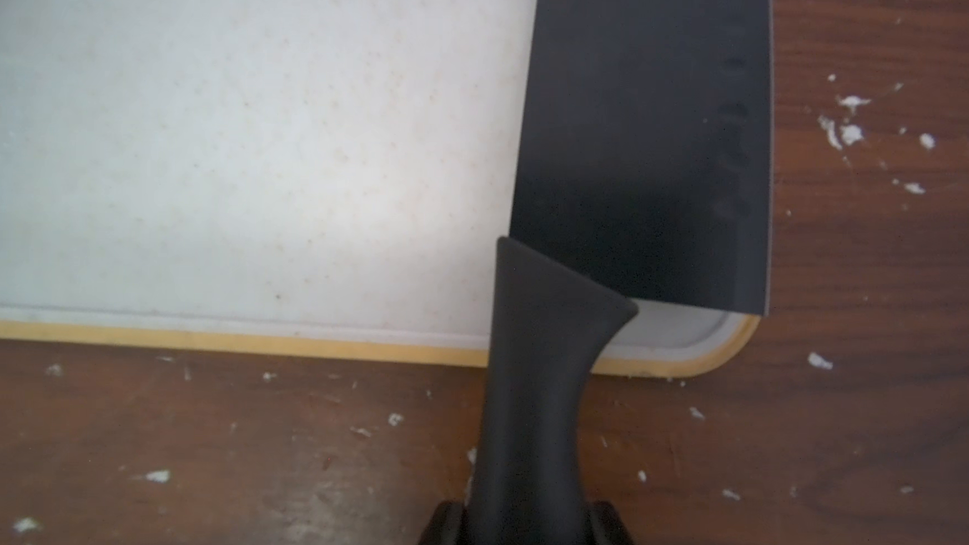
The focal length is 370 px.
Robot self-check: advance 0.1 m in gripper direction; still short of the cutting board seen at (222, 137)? no
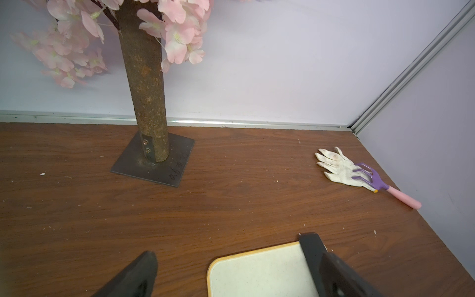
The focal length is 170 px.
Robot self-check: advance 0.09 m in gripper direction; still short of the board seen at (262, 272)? yes
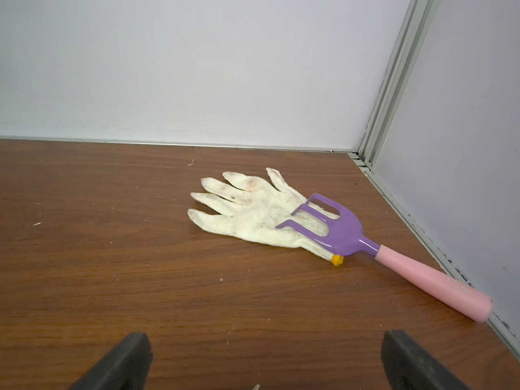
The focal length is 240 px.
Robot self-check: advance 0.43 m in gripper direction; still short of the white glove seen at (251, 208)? no
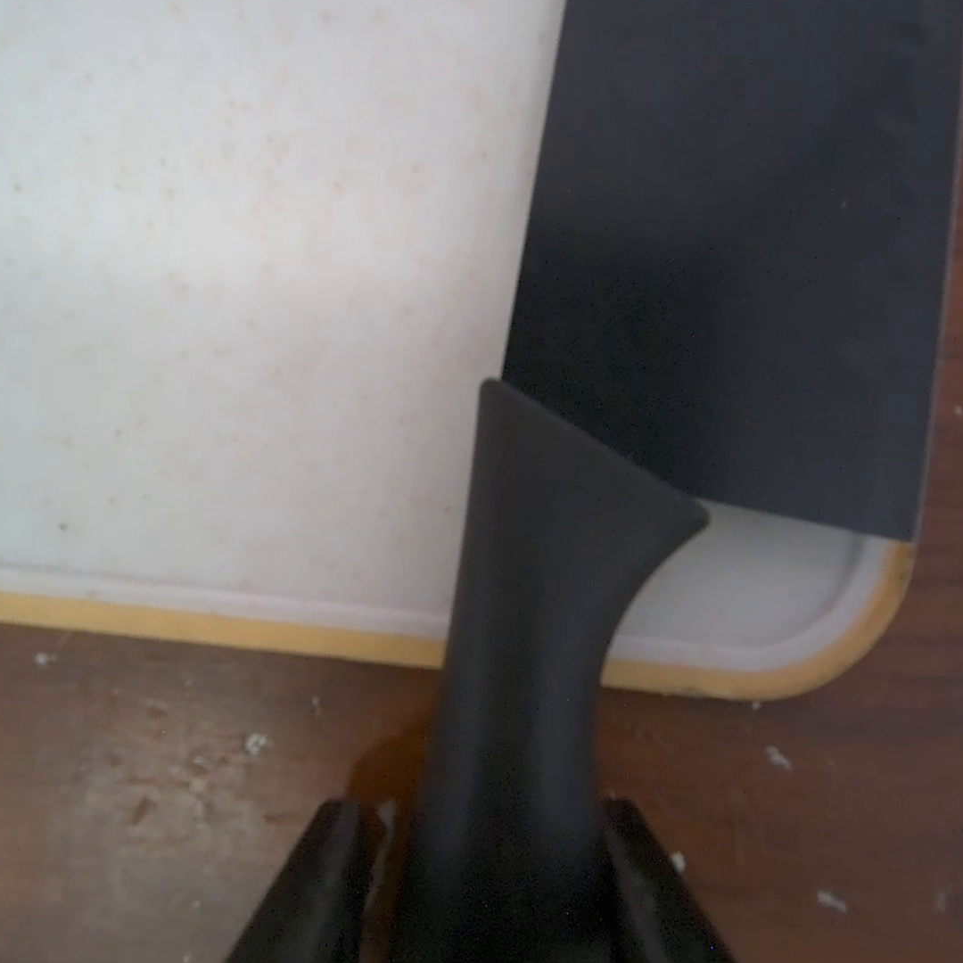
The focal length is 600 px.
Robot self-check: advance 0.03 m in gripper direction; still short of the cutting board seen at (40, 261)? yes
